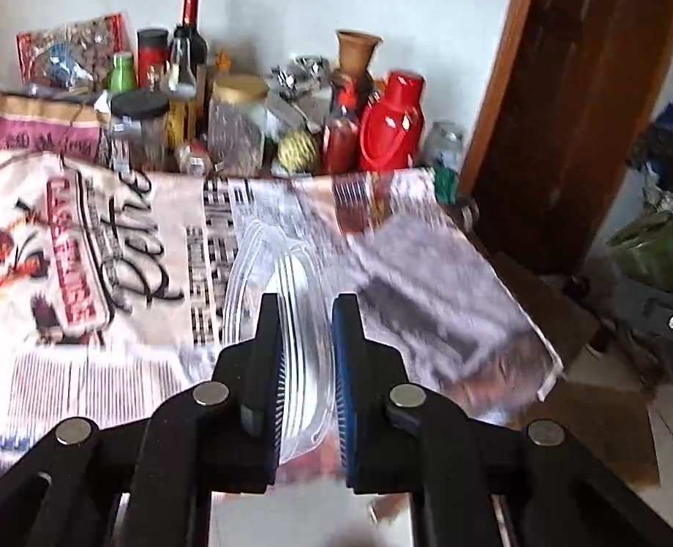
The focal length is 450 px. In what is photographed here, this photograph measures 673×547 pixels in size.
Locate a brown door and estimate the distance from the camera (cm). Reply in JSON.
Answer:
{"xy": [597, 46], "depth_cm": 142.8}

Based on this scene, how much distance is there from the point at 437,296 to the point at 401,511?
29.32 inches

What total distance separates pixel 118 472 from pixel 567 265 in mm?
2119

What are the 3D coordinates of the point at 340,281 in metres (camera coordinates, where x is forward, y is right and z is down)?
(0.575, 0.005, 0.011)

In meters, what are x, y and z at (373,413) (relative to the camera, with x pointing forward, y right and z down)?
(0.078, 0.007, 0.025)

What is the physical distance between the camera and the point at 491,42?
1.008m

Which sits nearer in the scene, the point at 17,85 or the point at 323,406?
the point at 323,406

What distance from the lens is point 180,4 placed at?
753 mm

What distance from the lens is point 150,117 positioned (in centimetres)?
56.1

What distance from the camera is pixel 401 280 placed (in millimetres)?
596

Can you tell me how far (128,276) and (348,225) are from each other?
32.5cm

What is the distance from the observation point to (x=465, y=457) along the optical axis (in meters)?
0.064

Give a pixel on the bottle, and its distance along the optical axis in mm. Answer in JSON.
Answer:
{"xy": [444, 148], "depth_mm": 1107}

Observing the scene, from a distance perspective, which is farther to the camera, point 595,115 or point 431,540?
point 595,115

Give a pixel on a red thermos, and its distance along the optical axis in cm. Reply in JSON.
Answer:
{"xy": [392, 123], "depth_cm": 69.9}

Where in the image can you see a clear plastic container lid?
(270, 288)

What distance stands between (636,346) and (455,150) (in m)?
1.195

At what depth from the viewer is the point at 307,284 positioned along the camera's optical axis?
12.7 centimetres

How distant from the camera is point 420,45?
0.970 meters

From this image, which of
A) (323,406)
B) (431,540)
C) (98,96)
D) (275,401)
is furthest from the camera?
(98,96)

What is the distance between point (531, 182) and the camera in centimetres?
195.2
